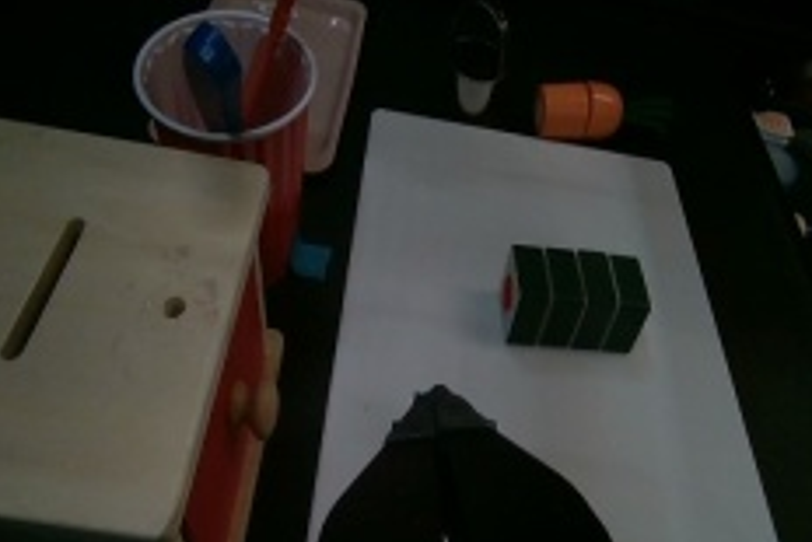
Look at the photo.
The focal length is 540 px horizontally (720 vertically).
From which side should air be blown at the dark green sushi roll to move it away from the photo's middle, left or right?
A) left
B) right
A
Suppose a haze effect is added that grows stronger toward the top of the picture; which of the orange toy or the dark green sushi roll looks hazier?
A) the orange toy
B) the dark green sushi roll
A
